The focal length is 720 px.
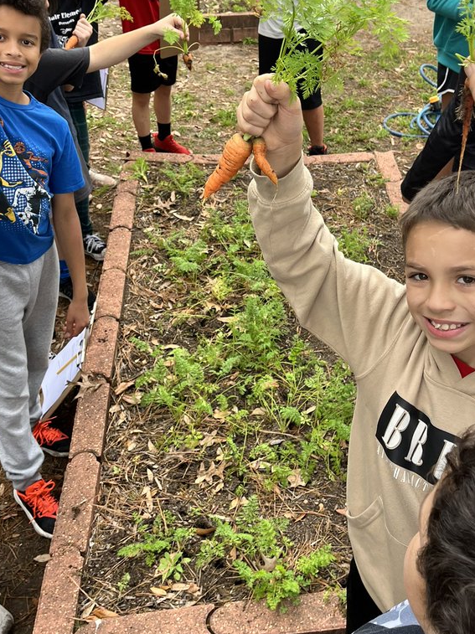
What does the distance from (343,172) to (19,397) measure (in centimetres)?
310

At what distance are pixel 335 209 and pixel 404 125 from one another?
1858 mm

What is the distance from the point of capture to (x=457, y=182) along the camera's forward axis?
5.39 ft

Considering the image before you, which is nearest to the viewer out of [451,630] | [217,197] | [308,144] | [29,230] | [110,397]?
[451,630]

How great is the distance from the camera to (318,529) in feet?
9.69

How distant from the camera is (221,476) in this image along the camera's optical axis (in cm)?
321

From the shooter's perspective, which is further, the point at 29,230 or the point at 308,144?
the point at 308,144

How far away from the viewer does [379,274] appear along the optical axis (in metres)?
1.88

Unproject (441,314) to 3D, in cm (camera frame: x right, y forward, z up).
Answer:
(46, 160, 1)

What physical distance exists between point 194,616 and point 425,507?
1808 millimetres

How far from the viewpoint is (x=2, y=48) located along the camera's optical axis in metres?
2.51

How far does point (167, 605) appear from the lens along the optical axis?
2.72 m

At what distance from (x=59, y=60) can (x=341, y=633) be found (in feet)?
8.38

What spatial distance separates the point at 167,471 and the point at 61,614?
763 mm

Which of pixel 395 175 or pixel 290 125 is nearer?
pixel 290 125

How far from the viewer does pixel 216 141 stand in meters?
5.84

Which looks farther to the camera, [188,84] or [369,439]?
[188,84]

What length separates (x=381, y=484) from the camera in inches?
70.6

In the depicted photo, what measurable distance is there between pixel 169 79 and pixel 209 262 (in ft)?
5.03

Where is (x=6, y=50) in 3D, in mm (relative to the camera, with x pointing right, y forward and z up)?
(-813, 2516, 939)

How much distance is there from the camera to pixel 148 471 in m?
3.24

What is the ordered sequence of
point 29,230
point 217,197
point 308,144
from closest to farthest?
point 29,230
point 217,197
point 308,144

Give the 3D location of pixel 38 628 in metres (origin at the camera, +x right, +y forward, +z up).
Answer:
(-0.70, 2.64, -1.09)
